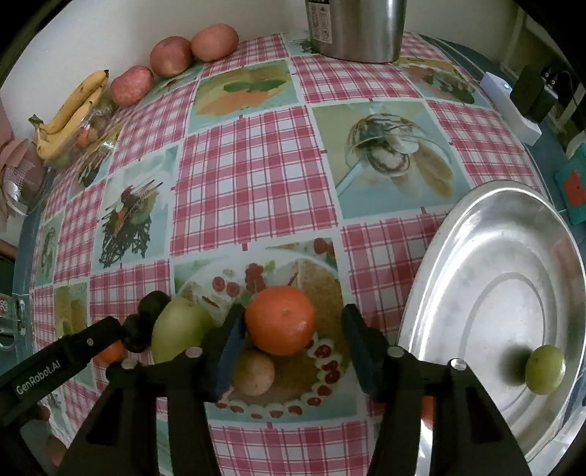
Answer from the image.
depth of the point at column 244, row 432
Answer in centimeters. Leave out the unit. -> 11.1
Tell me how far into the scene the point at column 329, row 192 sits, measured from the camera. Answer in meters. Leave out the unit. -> 0.146
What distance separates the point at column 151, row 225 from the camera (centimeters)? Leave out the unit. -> 16.2
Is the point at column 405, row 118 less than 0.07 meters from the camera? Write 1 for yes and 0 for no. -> 0
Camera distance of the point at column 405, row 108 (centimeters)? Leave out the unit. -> 15.9
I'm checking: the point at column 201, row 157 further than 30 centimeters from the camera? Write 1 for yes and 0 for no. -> 0
